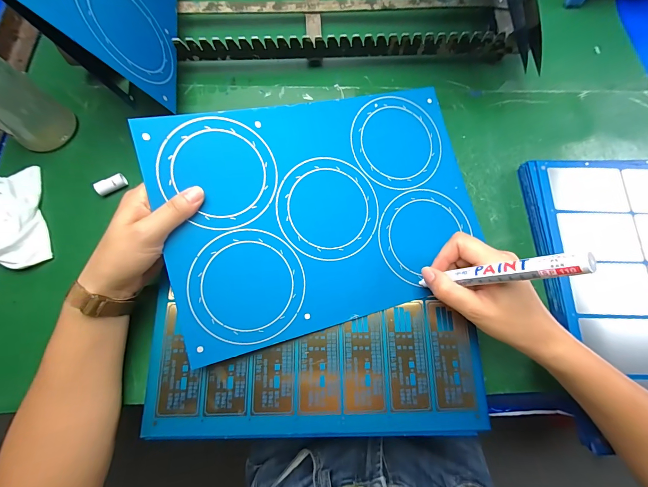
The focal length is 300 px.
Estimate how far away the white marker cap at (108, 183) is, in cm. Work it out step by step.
Edge pixels: (95, 191), (125, 177)
Actual size ~ 3.7 cm
Size in pixels = sqrt((125 - 95)**2 + (191 - 177)**2) = 33 px
Distance = focal length * actual size / size in pixels = 300 * 3.7 / 33 = 33.6 cm
